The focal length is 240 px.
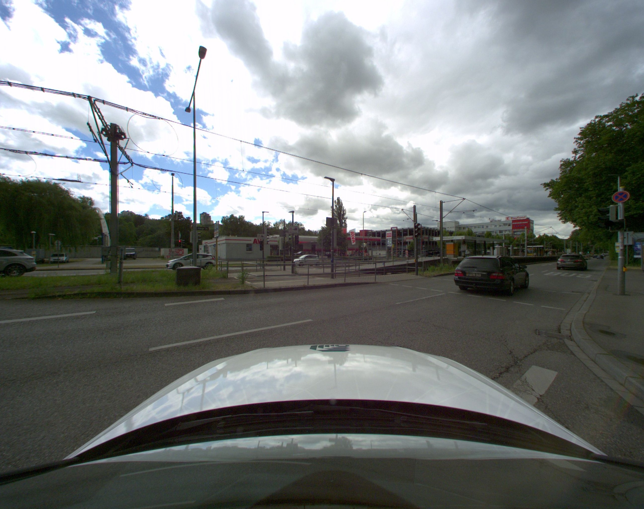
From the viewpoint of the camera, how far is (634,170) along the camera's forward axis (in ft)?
88.3

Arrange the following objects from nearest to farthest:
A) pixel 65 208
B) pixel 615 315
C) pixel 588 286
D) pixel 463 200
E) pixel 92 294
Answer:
pixel 615 315 → pixel 92 294 → pixel 588 286 → pixel 463 200 → pixel 65 208

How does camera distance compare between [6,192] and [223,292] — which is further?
[6,192]

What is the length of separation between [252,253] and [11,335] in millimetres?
43666

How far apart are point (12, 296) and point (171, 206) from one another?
969 inches

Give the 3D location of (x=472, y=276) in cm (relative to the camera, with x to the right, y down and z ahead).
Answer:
(530, 84, 874)

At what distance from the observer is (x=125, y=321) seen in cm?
518

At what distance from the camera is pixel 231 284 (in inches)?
377

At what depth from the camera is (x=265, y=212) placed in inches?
889

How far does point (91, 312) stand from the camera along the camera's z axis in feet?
19.2

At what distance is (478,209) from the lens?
2407 centimetres

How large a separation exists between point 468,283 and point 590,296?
13.4 ft

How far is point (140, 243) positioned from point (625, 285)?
10105cm

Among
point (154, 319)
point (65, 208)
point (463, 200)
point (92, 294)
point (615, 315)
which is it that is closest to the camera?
point (154, 319)

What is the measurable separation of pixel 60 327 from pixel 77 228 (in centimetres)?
5382

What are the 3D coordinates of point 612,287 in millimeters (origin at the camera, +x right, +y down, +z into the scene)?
(11908, 1399, 10044)

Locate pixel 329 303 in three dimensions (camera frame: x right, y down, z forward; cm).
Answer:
(8, 148, 721)

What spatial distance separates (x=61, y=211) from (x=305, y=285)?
55.6m

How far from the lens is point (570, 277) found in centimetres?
1545

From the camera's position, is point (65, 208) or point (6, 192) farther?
point (65, 208)

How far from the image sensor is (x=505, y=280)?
8280 millimetres

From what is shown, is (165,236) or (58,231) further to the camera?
(165,236)

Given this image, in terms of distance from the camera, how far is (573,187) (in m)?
36.4
